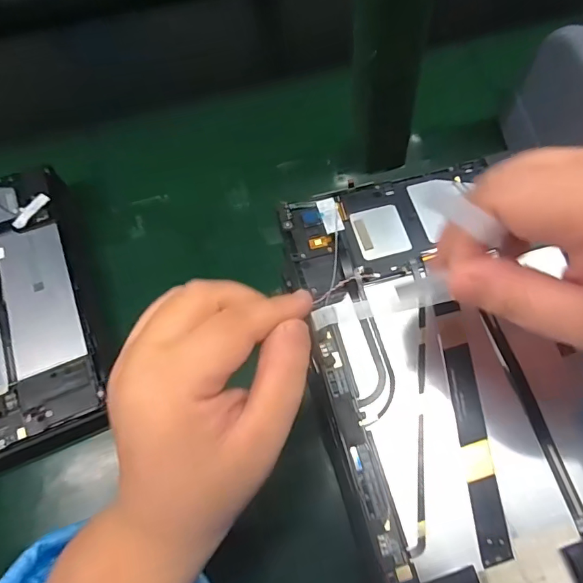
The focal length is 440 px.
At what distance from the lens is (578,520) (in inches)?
6.62

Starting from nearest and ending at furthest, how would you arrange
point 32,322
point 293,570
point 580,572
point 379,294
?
point 580,572 → point 379,294 → point 293,570 → point 32,322

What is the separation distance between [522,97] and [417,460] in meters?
0.347

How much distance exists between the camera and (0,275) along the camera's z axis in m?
0.395

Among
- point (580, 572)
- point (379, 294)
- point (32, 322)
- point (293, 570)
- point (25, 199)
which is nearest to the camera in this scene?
point (580, 572)

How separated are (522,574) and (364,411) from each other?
3.61 inches

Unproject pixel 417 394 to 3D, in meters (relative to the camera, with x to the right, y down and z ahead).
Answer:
(0.060, 0.049, 0.200)

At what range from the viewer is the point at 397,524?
17.6 centimetres

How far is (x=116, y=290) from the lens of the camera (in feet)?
1.285

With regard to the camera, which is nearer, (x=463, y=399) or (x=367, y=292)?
(x=463, y=399)

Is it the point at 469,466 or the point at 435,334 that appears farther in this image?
the point at 435,334

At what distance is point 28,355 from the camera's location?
14.18 inches

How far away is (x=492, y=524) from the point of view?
6.76 inches

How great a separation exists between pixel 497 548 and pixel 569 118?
30.5 centimetres

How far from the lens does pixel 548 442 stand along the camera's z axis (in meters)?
0.182

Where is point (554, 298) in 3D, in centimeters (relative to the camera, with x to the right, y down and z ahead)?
(8.8, 0.2, 13.7)

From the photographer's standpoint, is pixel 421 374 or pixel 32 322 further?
pixel 32 322

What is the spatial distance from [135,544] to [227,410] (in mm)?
69

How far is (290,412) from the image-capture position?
17.9cm

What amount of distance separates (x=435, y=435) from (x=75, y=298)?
0.303 m

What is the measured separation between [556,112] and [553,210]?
267mm

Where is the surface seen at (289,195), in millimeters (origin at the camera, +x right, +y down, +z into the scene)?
(2, -92, 444)

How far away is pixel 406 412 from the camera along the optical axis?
0.642ft
